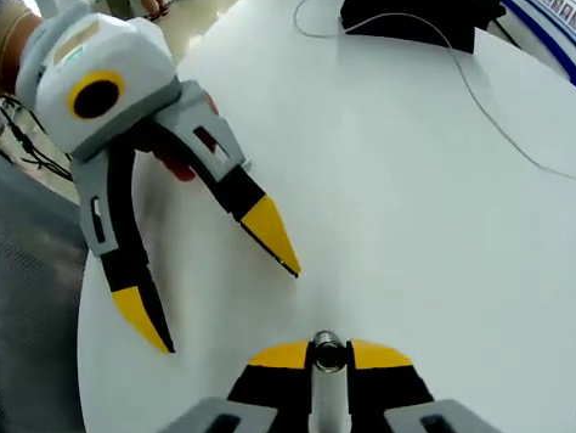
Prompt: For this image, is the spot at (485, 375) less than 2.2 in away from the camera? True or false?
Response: False.

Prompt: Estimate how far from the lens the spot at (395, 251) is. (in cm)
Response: 17.7 cm.

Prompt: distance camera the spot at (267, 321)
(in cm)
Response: 16.6 cm.

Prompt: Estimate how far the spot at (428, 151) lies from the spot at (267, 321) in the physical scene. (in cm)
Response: 20.1 cm.

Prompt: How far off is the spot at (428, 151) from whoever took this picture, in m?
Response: 0.208 m.

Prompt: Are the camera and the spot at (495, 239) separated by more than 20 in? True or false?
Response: False.

